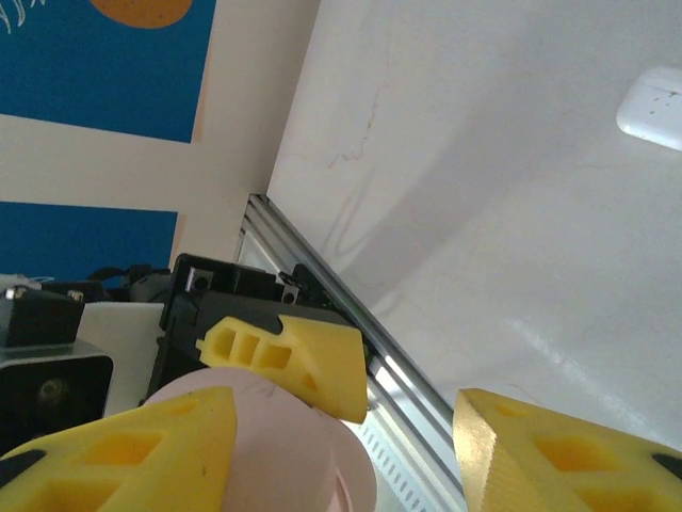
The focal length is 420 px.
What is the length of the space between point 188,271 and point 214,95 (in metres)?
0.550

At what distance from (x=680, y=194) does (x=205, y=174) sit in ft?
2.092

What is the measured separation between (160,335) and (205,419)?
0.118m

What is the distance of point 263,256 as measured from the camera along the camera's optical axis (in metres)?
0.736

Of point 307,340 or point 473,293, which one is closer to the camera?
point 307,340

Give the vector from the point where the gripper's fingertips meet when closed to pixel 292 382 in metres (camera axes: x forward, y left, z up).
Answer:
(0.035, 0.016, -0.005)

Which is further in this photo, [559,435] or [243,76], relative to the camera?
[243,76]

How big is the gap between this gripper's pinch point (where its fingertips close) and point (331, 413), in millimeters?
34

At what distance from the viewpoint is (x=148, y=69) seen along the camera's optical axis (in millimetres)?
584

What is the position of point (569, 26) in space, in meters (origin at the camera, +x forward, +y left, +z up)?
(0.327, -0.183, 0.180)

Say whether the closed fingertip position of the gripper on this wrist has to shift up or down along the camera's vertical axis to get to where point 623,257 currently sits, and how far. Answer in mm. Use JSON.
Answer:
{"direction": "up", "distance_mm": 32}

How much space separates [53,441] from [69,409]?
85 millimetres

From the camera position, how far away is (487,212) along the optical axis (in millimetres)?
387

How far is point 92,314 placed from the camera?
0.525 feet

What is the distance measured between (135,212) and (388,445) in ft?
1.730

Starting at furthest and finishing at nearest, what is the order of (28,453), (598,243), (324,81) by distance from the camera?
(324,81), (598,243), (28,453)

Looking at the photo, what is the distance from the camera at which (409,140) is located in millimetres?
463

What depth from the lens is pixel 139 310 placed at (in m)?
0.174

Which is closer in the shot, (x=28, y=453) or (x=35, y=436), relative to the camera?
(x=28, y=453)

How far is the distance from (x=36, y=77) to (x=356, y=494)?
2.094 feet

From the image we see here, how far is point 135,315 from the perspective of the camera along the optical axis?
0.173 meters

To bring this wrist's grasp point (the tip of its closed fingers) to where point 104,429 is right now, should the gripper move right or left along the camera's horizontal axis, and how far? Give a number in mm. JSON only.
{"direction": "left", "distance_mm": 41}

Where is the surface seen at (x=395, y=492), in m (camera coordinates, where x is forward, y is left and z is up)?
(0.483, -0.068, -0.277)

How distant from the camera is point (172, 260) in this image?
2.530 feet

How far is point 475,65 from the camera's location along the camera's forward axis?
0.396 metres

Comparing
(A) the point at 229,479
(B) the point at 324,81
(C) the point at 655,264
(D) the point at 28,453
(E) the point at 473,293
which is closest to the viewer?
(D) the point at 28,453

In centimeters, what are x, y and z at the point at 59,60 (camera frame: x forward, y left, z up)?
(52.7, 35.5, 24.7)
